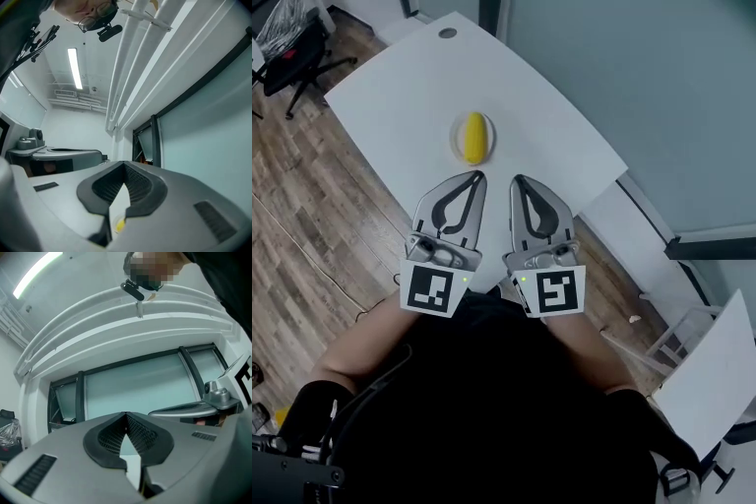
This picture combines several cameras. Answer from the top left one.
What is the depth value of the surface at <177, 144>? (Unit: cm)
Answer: 77.8
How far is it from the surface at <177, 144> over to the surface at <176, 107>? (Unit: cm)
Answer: 48.5
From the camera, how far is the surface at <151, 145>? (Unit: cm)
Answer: 147.9
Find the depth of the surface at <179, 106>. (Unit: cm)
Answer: 82.8
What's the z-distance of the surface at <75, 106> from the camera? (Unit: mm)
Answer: 2404
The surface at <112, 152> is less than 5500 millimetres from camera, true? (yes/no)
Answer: Yes
